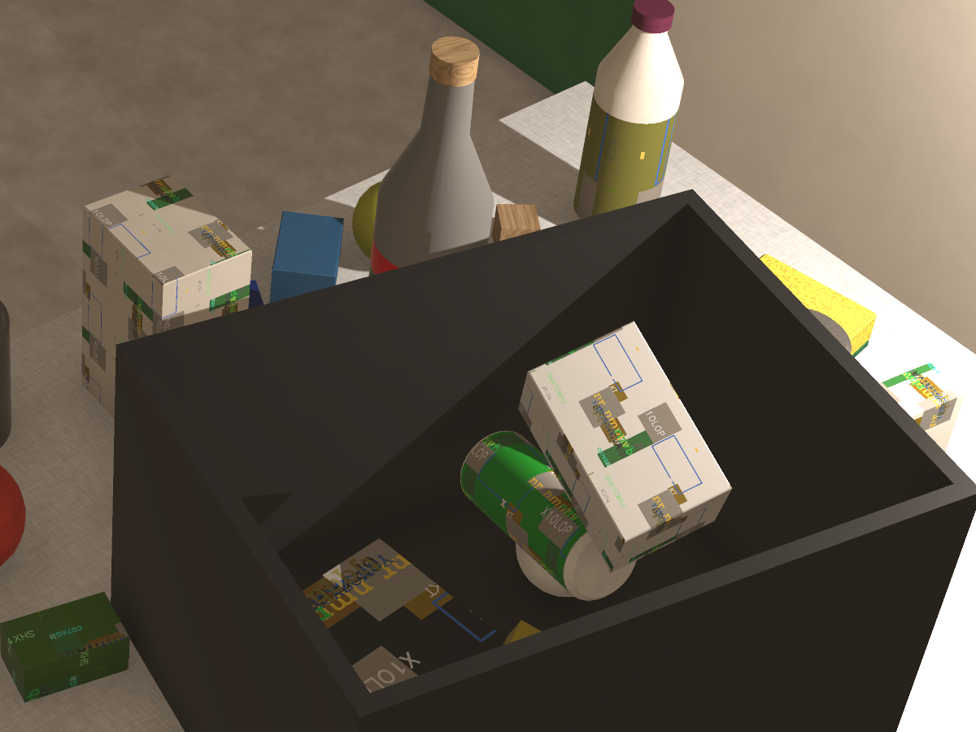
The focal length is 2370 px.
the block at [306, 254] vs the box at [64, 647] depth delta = 0.30 meters
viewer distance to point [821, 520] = 1.48 meters
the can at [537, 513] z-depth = 1.44 meters
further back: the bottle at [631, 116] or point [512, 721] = The bottle at [631, 116]
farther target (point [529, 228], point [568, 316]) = Point [529, 228]
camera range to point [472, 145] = 1.52 meters
